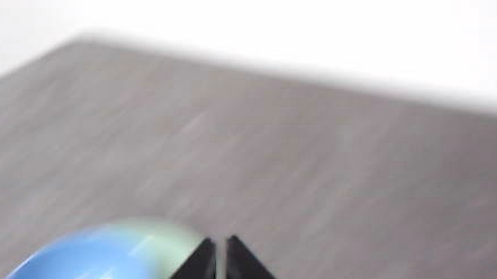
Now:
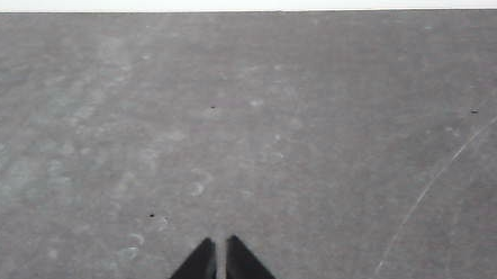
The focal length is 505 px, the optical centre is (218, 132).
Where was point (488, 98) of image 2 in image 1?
out of view
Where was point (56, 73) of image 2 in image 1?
[309, 150]
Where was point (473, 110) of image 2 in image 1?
out of view
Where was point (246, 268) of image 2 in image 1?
on the gripper
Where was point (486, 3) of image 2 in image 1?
out of view
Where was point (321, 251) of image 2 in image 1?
out of view
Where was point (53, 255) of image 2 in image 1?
out of view
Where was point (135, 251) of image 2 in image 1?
out of view
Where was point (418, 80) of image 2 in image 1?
out of view
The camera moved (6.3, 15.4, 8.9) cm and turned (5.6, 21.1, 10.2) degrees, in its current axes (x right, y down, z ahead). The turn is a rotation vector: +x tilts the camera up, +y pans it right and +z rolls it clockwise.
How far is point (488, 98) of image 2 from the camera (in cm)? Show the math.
Same point in image 1: out of view, so can't triangulate
Estimated depth ~ 46.6 cm
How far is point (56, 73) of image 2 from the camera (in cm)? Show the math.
Same point in image 1: (309, 150)
Lens distortion: small
Without the rotation = (309, 150) rotated by (-5.6, -21.1, -10.2) degrees = (128, 200)
Shift in y = 200 - 73 = 127 px
Pixels from centre = 200 - 132 = 68 px
Depth = (focal length * move down - pixels from centre * move ahead) / shift = (505 * 15.4 - 68 * 8.9) / 127 = (7777 - 605.2) / 127 = 7171.8 / 127 = 56.5 cm
